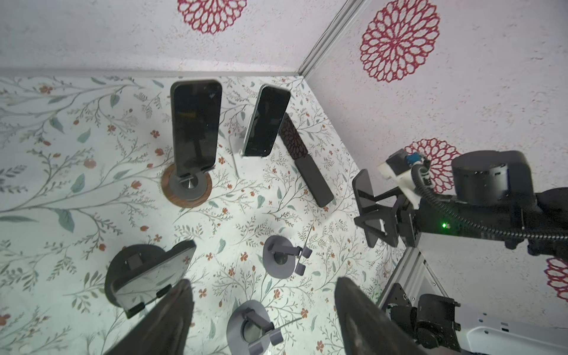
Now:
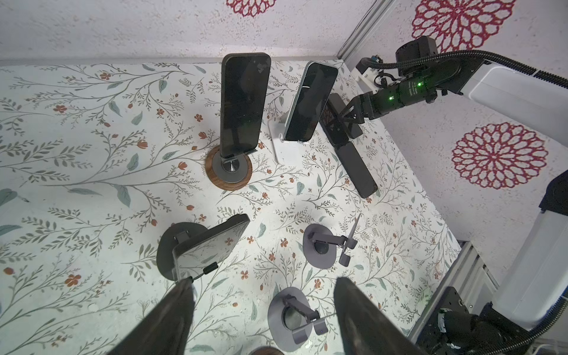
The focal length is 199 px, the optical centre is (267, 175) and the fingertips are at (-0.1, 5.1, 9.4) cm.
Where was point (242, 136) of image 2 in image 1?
[204, 151]
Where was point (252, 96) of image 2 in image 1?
[204, 118]
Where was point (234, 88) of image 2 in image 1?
[183, 112]
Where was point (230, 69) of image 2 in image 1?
[179, 95]
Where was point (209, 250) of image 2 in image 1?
[164, 271]
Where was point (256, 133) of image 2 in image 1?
[212, 151]
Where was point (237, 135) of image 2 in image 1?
[200, 149]
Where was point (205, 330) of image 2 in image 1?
out of view
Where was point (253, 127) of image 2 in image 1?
[209, 145]
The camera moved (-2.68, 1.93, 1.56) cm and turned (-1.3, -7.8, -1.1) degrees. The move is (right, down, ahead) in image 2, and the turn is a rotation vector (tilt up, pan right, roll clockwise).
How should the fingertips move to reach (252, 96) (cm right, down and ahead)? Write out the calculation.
In image 1: (204, 118)
Lens distortion: small, but non-square pixels can throw off triangulation
Depth ≈ 28.1 cm
Right of the camera ≈ -2.1 cm
Down from the camera ≈ -10.4 cm
Offset = (right, down, depth) − fingertips = (-2.1, -10.4, 28.1) − (-0.1, 5.1, 9.4) = (-2.0, -15.5, 18.7) cm
Between the fingers? no
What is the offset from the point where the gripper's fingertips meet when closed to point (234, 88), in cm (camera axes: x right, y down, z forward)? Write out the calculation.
In image 1: (183, 112)
Lens distortion: small, but non-square pixels can throw off triangulation
Depth ≈ 25.6 cm
Right of the camera ≈ -4.3 cm
Down from the camera ≈ -10.5 cm
Offset = (right, down, depth) − fingertips = (-4.3, -10.5, 25.6) − (-0.1, 5.1, 9.4) = (-4.2, -15.6, 16.2) cm
Between the fingers? no
